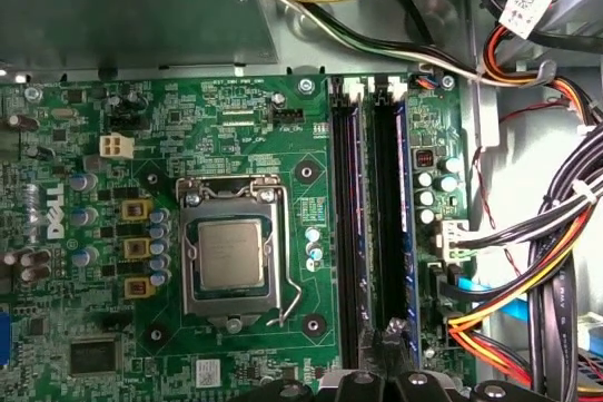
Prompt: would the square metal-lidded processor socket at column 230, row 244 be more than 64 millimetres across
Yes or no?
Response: No.

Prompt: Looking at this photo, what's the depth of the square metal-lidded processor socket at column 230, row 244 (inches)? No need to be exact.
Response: 8 inches.

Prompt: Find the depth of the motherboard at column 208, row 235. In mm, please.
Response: 211 millimetres.

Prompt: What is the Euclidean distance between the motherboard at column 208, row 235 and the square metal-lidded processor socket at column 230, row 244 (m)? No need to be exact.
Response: 0.01 metres.

